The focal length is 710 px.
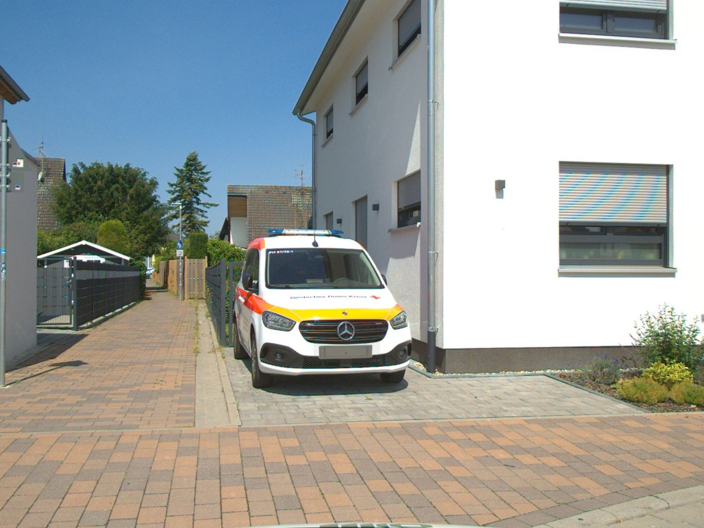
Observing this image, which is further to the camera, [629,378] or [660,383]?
[629,378]

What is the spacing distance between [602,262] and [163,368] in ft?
20.5

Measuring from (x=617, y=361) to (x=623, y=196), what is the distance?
2.46 metres

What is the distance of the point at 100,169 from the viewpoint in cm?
4316

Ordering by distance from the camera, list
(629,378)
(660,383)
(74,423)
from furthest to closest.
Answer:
1. (629,378)
2. (660,383)
3. (74,423)

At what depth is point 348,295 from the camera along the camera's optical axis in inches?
317

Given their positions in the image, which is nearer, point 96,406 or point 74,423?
point 74,423

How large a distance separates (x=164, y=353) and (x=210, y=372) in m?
2.32

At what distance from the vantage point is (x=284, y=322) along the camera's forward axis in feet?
25.7

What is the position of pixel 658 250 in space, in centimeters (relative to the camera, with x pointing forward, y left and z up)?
(1012, -433, 18)

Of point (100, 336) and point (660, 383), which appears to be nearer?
point (660, 383)

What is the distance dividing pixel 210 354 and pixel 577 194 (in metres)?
6.32

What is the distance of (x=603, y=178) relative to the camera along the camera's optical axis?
9.79 metres

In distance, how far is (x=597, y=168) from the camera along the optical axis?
32.1 ft

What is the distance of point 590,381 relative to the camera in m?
8.57

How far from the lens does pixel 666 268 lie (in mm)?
9810

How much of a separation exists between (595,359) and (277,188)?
53.5 meters

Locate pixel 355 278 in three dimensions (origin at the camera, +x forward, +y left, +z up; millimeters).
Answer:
(10045, -50, -193)

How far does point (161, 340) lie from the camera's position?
1421cm

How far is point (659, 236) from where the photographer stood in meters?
10.0

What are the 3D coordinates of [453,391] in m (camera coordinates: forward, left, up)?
(7.93, -1.13, -1.35)

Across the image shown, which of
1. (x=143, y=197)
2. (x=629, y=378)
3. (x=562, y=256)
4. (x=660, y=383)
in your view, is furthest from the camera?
(x=143, y=197)

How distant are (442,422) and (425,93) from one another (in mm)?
5275
